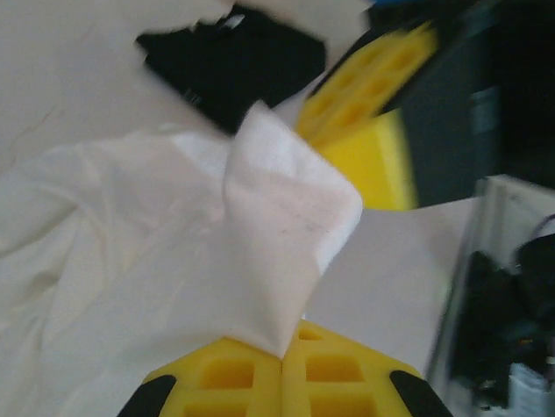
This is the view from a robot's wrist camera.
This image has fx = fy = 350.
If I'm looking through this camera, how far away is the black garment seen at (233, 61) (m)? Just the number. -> 0.466
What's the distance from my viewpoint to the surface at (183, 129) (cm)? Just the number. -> 42.3
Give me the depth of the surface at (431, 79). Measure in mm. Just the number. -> 97
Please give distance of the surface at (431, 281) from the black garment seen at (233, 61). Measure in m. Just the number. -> 0.387
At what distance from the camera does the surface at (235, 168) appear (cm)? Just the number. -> 9.7
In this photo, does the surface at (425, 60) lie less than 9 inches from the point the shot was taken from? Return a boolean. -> True
